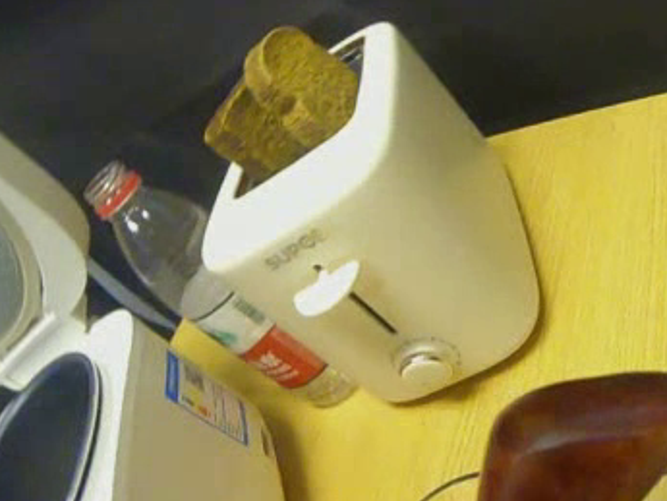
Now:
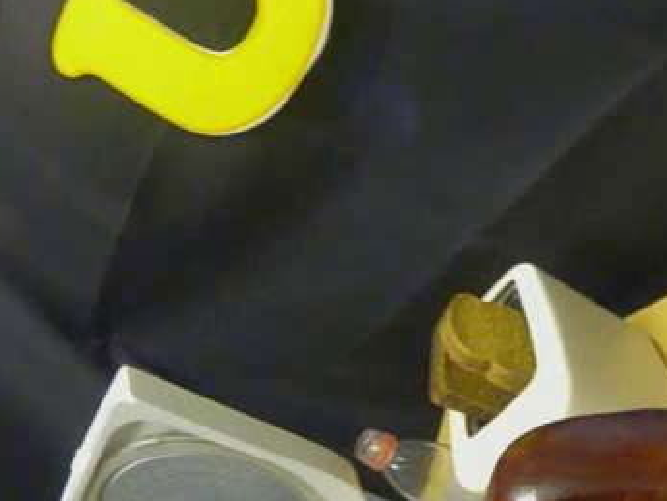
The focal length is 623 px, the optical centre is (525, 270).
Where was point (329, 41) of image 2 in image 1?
out of view
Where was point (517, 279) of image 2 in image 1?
[368, 37]
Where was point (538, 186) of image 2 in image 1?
out of view
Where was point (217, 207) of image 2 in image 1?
out of view
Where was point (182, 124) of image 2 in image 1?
out of view
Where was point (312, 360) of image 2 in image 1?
[117, 134]
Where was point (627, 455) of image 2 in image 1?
on the gripper
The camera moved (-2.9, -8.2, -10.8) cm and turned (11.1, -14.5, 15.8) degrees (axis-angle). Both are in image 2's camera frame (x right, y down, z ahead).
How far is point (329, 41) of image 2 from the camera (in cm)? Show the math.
Same point in image 1: out of view, so can't triangulate
Estimated depth ≈ 56.8 cm
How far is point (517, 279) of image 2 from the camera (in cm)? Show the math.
Same point in image 1: (368, 37)
Lens distortion: too large to triangulate
Estimated depth ≈ 54.8 cm
